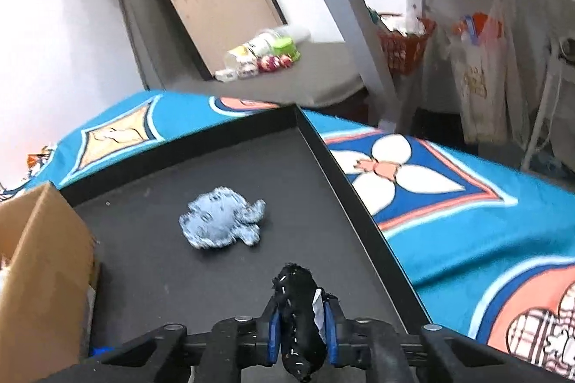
How wide is the blue-grey plush from the gripper's point of view?
1. 3 inches 2. 5 inches
1
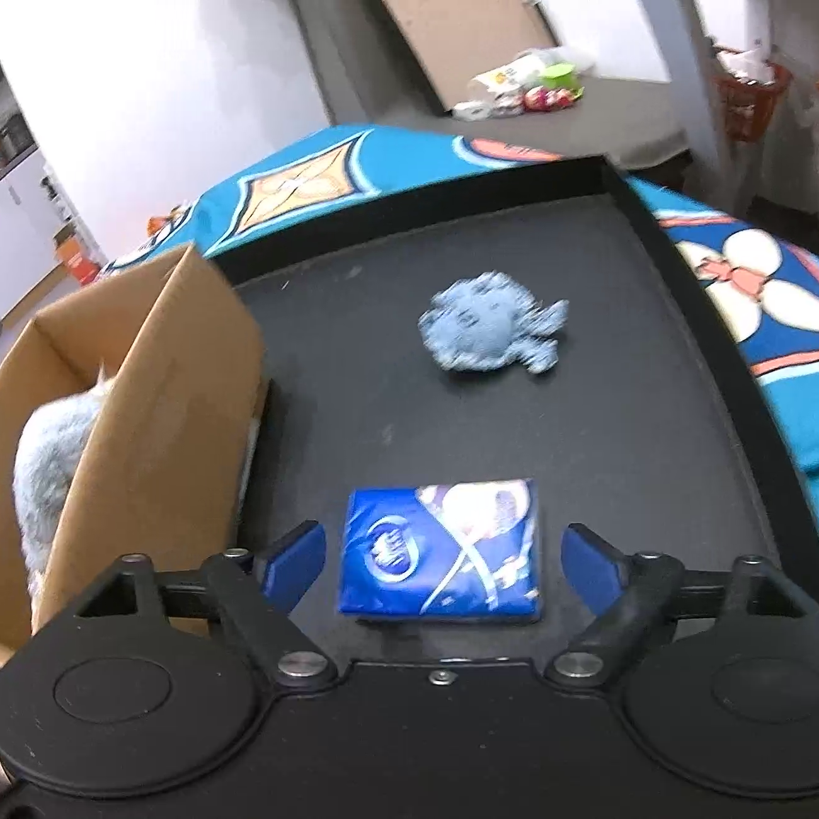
How wide is the small grey-blue knitted toy near (491, 328) from the gripper's point of view?
1. 3 inches 2. 5 inches
1
